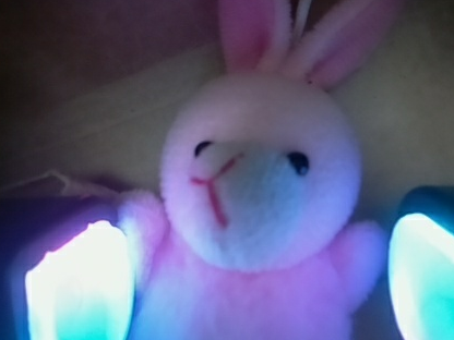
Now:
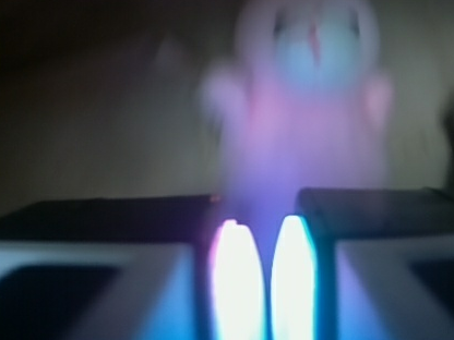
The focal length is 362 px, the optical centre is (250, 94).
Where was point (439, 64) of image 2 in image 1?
[439, 164]
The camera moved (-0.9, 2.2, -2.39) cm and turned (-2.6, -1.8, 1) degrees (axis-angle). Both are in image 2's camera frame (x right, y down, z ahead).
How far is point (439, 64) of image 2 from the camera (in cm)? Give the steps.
In image 1: (439, 164)
Lens distortion: too large to triangulate
Estimated depth ≈ 11.1 cm
